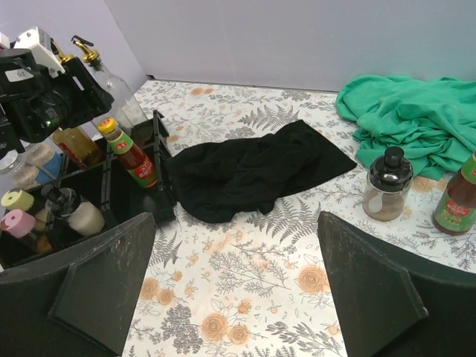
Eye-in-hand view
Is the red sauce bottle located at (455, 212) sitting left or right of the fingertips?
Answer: Pretty sure it's right.
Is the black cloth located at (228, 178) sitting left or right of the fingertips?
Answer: Pretty sure it's left.
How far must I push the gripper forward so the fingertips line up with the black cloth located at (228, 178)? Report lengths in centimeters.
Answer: The black cloth located at (228, 178): 28.7 cm.
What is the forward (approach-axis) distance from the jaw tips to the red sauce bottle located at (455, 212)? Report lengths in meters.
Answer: Estimated 0.151 m.
